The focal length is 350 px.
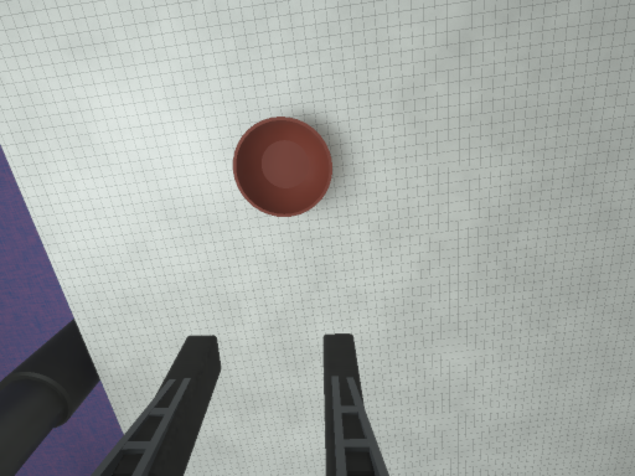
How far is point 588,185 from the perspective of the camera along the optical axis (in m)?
0.36

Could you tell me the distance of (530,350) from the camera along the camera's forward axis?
0.43m

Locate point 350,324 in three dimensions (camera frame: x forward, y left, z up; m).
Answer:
(0.414, -0.039, -0.102)

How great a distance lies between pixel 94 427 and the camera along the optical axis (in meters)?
1.27

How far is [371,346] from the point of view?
42.5cm

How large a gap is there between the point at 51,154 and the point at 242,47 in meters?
0.22

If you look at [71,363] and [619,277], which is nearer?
[619,277]

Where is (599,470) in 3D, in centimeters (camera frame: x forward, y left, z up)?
(49.7, -39.9, -32.9)

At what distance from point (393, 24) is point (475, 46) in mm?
77

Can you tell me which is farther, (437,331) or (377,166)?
(437,331)

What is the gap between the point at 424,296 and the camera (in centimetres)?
40.2

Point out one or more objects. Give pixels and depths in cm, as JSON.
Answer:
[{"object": "bowl", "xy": [282, 166], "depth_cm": 34.8}]

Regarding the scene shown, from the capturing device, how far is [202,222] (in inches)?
14.62

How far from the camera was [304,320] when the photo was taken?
0.41 m

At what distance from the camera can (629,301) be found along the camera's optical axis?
405mm

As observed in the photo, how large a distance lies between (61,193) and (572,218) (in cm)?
53.3

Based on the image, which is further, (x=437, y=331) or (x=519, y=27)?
(x=437, y=331)

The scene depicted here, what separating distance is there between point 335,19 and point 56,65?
25.6 centimetres
